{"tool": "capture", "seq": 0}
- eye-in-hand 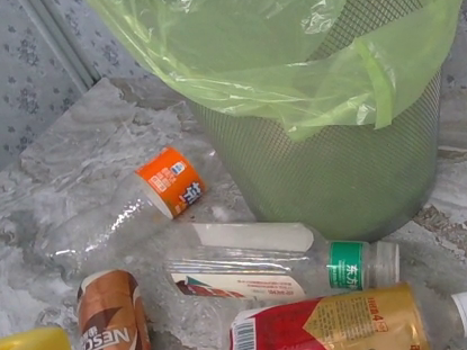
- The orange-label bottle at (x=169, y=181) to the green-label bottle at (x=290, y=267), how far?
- around 18.6 cm
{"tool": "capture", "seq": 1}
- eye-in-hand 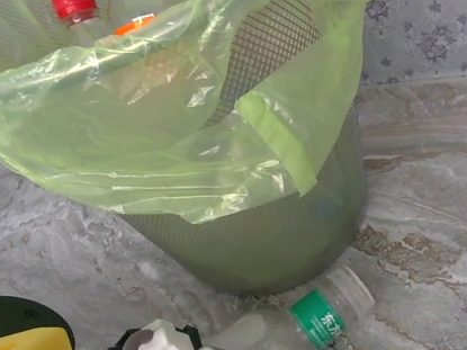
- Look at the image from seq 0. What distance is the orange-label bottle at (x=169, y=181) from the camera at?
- around 47.9 cm
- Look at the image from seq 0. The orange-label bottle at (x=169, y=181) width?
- around 5.7 cm
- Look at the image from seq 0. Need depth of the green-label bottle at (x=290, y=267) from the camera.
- around 36.5 cm
